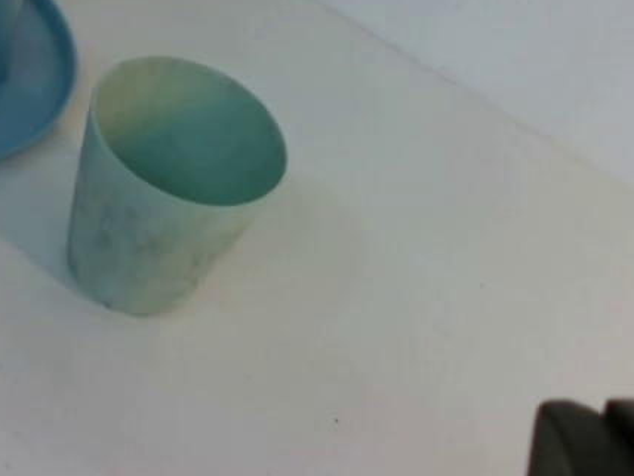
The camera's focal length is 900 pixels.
Query: Hey, how wide's the light sky-blue cup?
A. 3.2 cm B. 15.1 cm C. 1.4 cm D. 6.9 cm
Result: D. 6.9 cm
Query: camera to the light sky-blue cup distance pls
A. 39.0 cm B. 20.0 cm
Result: A. 39.0 cm
Query: How long is the light sky-blue cup at its longest point?
A. 10.4 cm B. 17.3 cm
Result: A. 10.4 cm
